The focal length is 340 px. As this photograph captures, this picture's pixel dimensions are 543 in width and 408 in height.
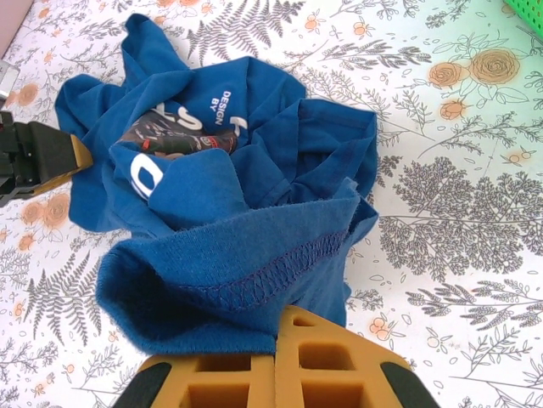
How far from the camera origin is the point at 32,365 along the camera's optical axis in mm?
360

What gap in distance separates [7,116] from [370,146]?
325 mm

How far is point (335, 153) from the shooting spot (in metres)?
0.30

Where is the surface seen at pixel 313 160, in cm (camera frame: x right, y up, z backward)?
(3.9, 4.1, -31.9)

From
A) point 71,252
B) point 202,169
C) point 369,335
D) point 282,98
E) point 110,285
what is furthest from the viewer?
point 71,252

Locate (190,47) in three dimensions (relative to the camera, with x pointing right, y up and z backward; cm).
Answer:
(-10.6, 20.2, -43.0)

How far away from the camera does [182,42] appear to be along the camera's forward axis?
17.22 inches

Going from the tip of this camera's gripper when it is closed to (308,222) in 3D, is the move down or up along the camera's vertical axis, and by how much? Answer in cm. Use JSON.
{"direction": "up", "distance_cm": 2.9}

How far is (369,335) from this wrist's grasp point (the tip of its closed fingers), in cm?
20.8

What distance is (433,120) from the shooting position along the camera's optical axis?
0.31m

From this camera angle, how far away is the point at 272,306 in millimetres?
76

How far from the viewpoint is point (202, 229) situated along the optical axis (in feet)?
0.21

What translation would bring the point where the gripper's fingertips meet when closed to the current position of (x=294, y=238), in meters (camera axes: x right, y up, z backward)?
(0.005, 0.025, 0.009)

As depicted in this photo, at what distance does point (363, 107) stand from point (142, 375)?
32.1 cm

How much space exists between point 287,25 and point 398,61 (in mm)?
141

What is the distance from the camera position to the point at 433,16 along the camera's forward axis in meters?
0.34

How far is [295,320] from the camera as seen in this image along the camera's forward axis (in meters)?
0.08

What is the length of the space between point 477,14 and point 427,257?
24.6cm

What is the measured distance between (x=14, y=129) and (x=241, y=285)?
329 millimetres

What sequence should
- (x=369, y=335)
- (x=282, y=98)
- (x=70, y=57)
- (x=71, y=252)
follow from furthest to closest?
(x=70, y=57)
(x=71, y=252)
(x=282, y=98)
(x=369, y=335)

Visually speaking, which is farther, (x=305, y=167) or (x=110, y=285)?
(x=305, y=167)

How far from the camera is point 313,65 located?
0.36 metres

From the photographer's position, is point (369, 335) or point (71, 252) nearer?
point (369, 335)

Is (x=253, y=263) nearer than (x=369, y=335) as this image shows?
Yes

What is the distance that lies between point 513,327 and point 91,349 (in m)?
0.38

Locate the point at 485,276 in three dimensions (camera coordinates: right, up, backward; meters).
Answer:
(0.167, -0.057, -0.259)

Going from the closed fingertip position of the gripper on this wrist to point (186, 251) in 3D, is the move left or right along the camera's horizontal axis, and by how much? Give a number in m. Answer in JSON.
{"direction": "left", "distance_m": 0.017}
